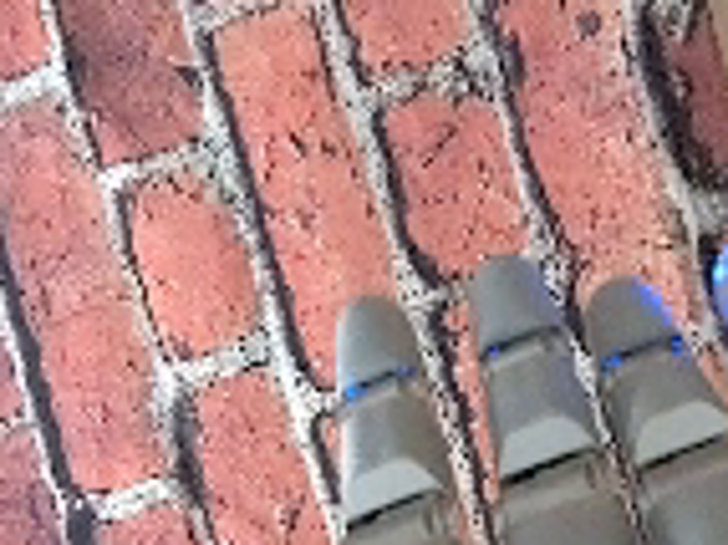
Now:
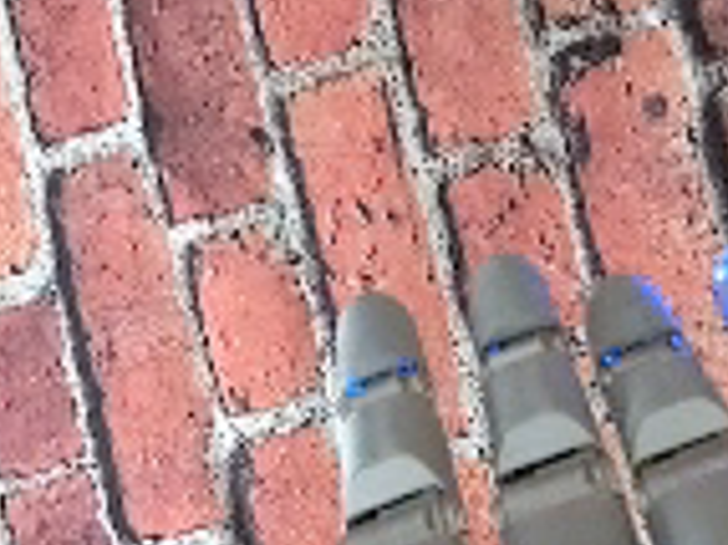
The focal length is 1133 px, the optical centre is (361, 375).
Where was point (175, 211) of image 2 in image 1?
[104, 155]
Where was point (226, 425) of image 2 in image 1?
[167, 373]
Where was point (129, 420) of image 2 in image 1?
[69, 373]
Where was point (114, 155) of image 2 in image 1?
[38, 100]
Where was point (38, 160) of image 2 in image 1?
out of view
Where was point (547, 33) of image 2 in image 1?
out of view
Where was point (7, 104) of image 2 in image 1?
out of view
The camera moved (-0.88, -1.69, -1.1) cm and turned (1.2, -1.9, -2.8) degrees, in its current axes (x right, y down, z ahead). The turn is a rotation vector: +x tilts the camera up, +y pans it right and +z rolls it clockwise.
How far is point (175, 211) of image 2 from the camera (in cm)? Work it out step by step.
In image 1: (104, 155)
Lens distortion: small, but non-square pixels can throw off triangulation
Depth ≈ 58.6 cm
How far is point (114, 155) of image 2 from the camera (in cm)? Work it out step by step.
In image 1: (38, 100)
Lens distortion: small, but non-square pixels can throw off triangulation
Depth ≈ 59.3 cm
